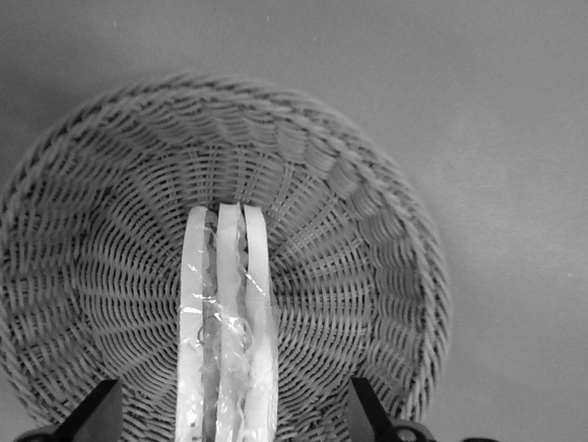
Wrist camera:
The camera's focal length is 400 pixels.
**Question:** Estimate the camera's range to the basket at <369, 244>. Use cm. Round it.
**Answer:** About 27 centimeters.

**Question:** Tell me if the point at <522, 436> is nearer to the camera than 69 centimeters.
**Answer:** Yes.

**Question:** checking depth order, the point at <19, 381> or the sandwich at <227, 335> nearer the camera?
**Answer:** The sandwich at <227, 335>.

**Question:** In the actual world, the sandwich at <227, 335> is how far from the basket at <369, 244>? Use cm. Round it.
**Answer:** About 11 centimeters.

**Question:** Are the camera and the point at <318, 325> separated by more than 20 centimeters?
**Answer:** Yes.

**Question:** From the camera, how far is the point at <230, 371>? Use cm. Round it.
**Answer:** About 19 centimeters.

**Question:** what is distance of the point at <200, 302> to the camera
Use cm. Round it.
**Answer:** About 21 centimeters.

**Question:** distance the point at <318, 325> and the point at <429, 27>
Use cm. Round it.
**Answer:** About 21 centimeters.

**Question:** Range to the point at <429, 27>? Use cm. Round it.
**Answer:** About 25 centimeters.

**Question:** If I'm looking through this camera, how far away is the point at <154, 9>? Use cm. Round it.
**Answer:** About 26 centimeters.

